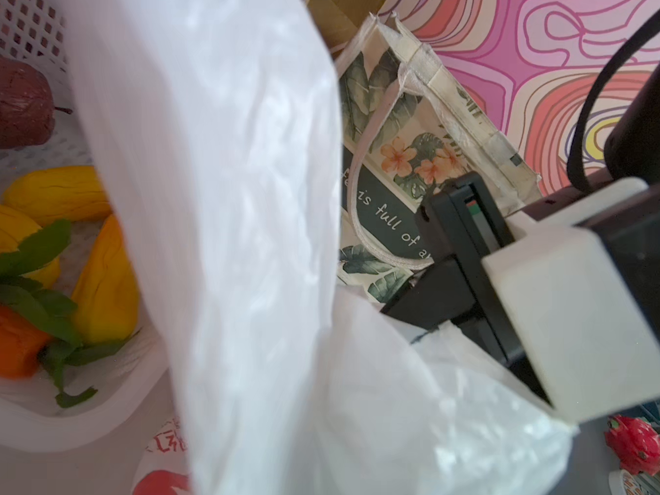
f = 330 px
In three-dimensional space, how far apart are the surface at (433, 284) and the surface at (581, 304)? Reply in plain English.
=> Straight-line distance, the surface at (433, 284) to the surface at (581, 304): 7.6 cm.
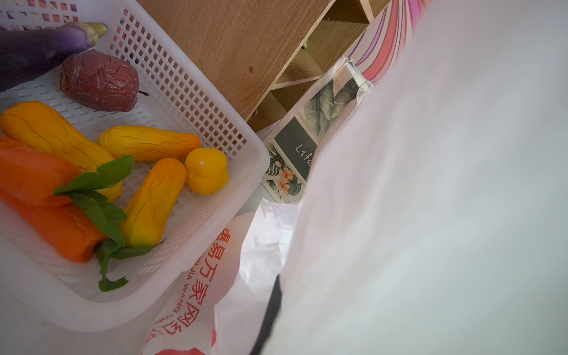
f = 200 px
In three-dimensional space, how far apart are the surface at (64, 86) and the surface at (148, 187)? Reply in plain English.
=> Straight-line distance, the surface at (64, 86) to the surface at (148, 187): 15.8 cm.
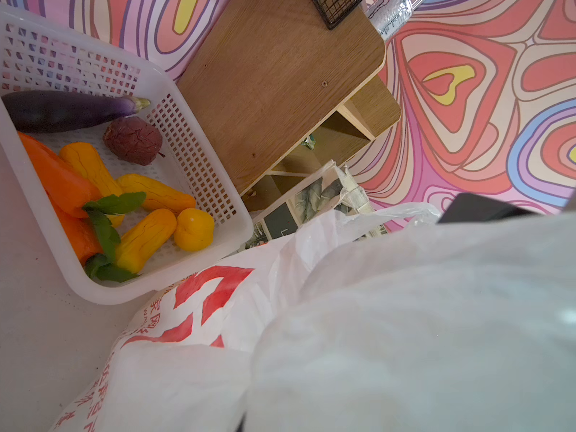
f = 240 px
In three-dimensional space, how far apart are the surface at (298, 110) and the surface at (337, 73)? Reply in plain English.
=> Straight-line distance, the surface at (298, 110) to the surface at (337, 73): 7.0 cm.
